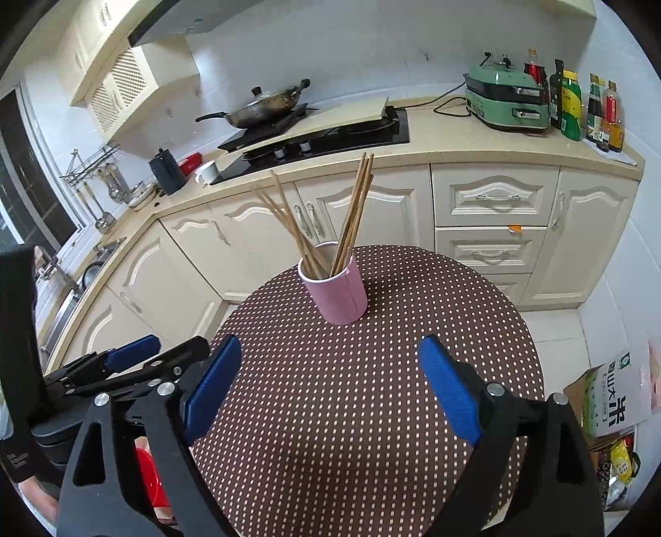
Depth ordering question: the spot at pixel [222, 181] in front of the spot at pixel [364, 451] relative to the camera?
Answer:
No
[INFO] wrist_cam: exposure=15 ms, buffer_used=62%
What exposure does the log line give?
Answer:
The log line gives an exposure of 15 ms.
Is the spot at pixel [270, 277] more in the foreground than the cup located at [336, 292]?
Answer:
No
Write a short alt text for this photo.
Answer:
A gripper with blue pads reaches over a round dotted table in a kitchen with cream cabinets.
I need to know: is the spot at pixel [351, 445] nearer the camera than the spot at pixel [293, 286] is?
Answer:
Yes
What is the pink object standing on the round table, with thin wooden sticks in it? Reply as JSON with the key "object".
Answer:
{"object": "cup"}
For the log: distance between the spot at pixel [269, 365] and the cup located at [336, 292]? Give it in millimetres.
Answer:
About 165 millimeters.
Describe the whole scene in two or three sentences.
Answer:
This is a kitchen with cream cabinets and a pale counter that runs along the walls, seen through a wide-angle lens. A round table with a brown dotted top stands in the middle, and black gripper jaws with blue pads reach in from the bottom. Cookware, bottles and a green appliance sit along the counter.
